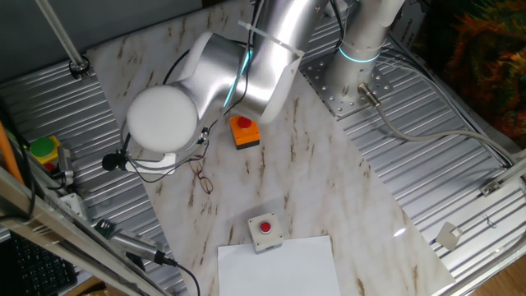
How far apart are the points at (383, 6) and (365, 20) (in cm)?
7.7
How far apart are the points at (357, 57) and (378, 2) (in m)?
0.20
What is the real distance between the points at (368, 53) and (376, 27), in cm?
9.5
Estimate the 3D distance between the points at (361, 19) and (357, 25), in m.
0.02
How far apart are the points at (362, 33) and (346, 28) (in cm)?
5.5
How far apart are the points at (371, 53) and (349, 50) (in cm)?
6.0
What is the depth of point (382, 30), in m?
0.99
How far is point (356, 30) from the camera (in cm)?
100.2
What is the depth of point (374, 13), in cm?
93.2
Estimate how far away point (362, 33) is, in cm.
99.8
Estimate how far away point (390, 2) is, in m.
0.88
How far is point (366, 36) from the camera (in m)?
1.00
